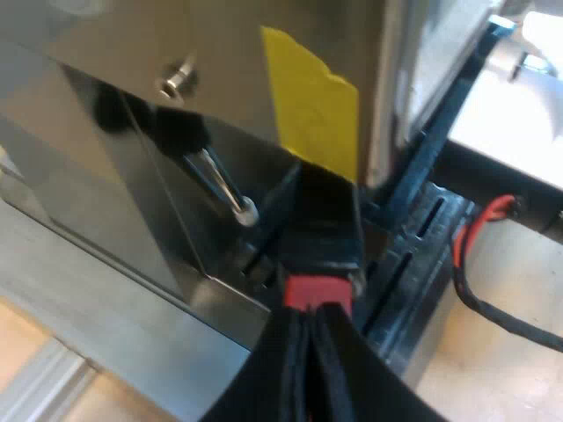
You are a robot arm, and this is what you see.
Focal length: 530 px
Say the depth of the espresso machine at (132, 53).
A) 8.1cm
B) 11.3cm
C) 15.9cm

C

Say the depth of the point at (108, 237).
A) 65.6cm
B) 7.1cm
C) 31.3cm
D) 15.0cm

C

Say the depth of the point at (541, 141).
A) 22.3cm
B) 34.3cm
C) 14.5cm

A

